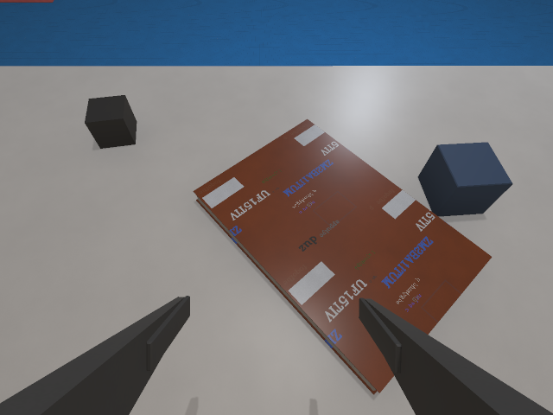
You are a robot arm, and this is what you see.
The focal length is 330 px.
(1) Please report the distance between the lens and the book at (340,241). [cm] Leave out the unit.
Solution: 29.3
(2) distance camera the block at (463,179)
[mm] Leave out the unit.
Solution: 290
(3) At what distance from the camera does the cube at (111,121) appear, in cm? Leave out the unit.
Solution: 34.2
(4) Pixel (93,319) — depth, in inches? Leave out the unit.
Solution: 10.6
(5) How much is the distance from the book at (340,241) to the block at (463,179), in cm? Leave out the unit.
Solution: 12.0
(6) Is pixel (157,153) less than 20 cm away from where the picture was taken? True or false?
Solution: false
